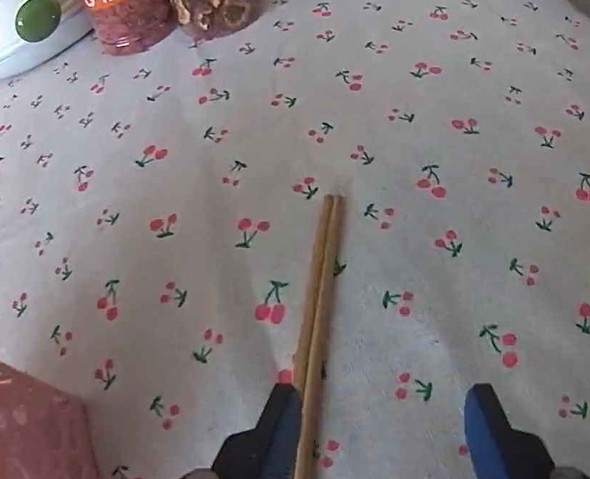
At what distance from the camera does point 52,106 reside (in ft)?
0.841

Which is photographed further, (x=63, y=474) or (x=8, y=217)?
(x=8, y=217)

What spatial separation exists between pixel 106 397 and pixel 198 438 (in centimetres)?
4.4

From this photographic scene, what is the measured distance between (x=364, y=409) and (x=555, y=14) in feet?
0.956

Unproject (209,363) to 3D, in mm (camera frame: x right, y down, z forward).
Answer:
(-33, 45, 159)

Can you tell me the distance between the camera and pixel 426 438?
0.438ft

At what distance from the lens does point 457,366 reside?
0.144 metres

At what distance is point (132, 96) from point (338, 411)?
0.208 meters

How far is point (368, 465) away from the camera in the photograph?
0.434 ft

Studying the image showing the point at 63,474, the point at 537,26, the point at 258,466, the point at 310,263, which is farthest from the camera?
the point at 537,26

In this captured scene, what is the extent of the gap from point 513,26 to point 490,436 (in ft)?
0.854

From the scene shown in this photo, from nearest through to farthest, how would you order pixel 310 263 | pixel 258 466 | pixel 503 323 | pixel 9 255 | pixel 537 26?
pixel 258 466, pixel 503 323, pixel 310 263, pixel 9 255, pixel 537 26

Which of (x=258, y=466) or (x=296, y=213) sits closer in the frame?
(x=258, y=466)

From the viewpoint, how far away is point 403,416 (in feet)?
0.456

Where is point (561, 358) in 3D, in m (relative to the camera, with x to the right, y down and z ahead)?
(0.097, 0.043, 0.138)

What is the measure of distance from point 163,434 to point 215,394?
0.026 m

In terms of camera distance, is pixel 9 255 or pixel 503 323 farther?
pixel 9 255

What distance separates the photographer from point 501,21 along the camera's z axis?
24.4cm

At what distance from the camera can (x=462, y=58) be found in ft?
0.740

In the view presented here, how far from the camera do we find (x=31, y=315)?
0.182 meters

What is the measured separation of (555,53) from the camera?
0.732ft

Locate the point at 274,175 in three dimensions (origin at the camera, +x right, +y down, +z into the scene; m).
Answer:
(-0.010, -0.029, 0.199)

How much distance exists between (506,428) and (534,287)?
8.5cm
